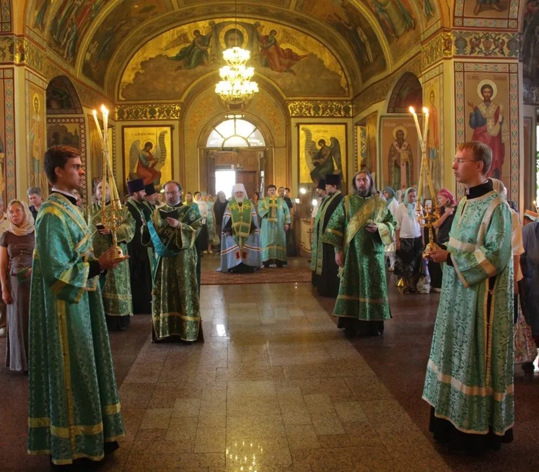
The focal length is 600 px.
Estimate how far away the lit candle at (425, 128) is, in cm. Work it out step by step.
Edge pixels: (424, 106), (426, 145)
Real size ≈ 22.1 cm
Size in the image = √((426 - 424)² + (145 - 106)²) = 39 px
Depth = focal length · real size / size in the image = 600 · 22.1 / 39 = 340.0 cm
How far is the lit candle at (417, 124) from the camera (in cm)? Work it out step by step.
Edge pixels: (423, 107), (423, 147)
Real size ≈ 25.2 cm
Size in the image = 147 - 107 = 40 px
Depth = focal length · real size / size in the image = 600 · 25.2 / 40 = 378.0 cm
